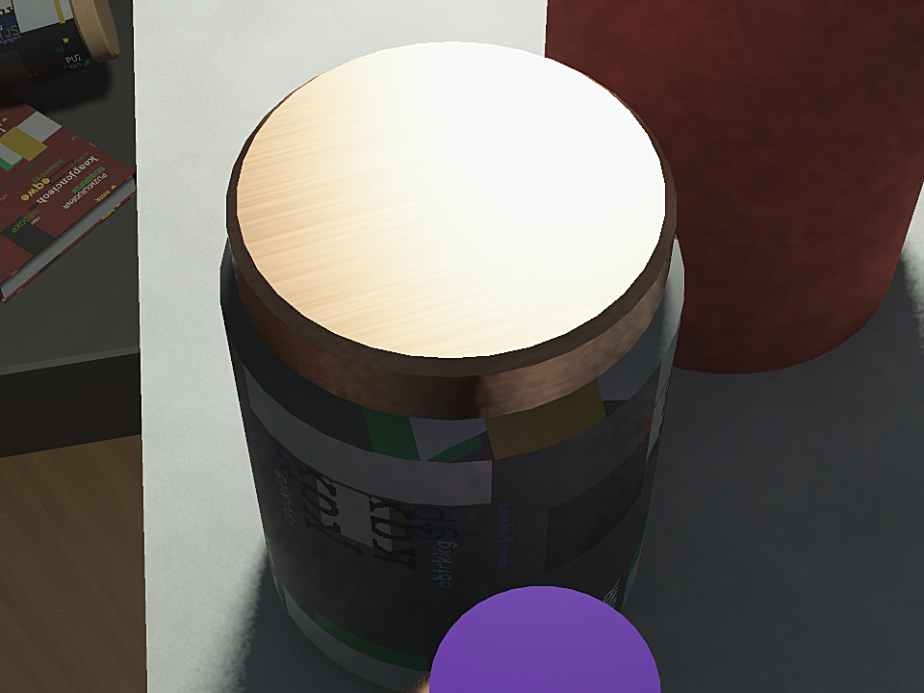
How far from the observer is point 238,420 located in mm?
364

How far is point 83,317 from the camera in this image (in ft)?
3.244

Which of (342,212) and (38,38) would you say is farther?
(38,38)

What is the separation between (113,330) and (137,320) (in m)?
0.015

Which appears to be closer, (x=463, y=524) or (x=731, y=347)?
(x=463, y=524)

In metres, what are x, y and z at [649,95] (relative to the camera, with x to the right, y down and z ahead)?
(0.036, -0.048, 0.314)

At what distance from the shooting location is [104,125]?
108.8cm

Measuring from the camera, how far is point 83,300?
0.997 metres

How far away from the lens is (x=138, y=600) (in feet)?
2.869

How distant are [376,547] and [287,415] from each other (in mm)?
32

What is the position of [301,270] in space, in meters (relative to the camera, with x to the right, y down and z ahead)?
(-0.024, -0.011, 0.248)

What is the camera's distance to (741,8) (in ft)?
0.946

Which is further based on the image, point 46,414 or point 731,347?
point 46,414

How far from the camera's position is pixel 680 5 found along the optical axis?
29.4cm

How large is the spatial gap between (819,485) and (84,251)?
743mm

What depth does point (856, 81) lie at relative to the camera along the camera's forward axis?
0.302 metres

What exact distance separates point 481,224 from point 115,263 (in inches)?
31.22

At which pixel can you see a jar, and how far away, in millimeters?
(449, 341), 239 millimeters
